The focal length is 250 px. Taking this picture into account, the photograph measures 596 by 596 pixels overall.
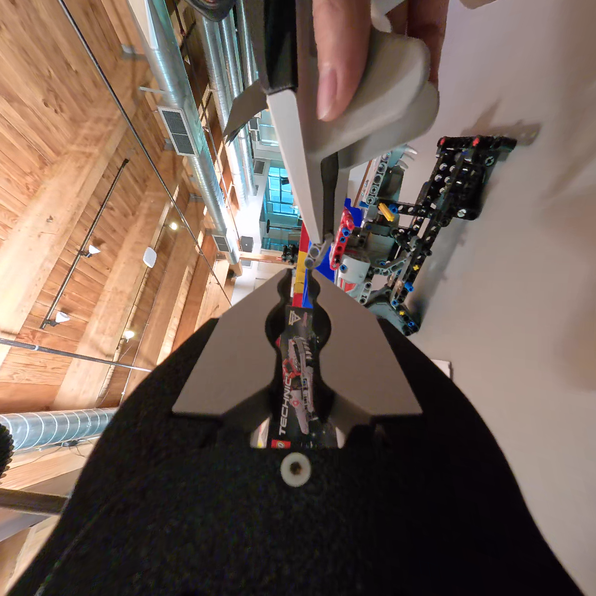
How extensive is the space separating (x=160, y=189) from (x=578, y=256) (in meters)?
4.972

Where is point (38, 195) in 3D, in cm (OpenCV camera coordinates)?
(-249.1, -98.2, 240.2)

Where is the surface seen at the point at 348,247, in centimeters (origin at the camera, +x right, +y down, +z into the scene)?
(4.6, -4.6, 22.9)

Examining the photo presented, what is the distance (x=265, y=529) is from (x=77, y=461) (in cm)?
376.3

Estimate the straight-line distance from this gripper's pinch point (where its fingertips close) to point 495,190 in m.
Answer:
0.138

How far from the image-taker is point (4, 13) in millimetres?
2001

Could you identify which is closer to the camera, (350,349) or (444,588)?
(444,588)

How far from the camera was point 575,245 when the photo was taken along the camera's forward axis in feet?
0.359

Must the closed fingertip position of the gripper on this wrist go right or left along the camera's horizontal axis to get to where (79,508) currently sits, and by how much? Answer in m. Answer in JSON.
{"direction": "left", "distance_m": 0.042}

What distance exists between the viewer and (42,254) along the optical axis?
7.237 feet

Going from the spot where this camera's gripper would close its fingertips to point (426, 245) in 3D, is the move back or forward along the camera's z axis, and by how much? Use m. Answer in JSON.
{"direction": "forward", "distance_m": 0.042}

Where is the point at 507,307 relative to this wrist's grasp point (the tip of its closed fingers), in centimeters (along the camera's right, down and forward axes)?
(11.8, 2.0, -1.3)

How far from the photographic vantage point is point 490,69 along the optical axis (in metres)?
0.179

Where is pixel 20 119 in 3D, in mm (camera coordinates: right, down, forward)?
(-2451, -1578, 2212)

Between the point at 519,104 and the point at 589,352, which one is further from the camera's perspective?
the point at 519,104

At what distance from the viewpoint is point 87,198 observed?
2557mm

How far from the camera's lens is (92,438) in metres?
2.706

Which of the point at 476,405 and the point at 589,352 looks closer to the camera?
the point at 589,352

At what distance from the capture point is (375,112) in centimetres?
9.2

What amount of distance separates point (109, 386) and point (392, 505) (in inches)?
191.86

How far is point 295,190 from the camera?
11.8 cm

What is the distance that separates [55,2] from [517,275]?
14.151ft

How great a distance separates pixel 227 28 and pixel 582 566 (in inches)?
283.52

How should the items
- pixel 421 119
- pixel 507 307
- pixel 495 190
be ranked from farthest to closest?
pixel 495 190
pixel 507 307
pixel 421 119

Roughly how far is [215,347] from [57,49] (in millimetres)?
4120

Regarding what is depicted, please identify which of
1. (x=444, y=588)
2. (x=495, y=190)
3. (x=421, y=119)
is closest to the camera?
(x=444, y=588)

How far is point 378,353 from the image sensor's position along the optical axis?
0.082 metres
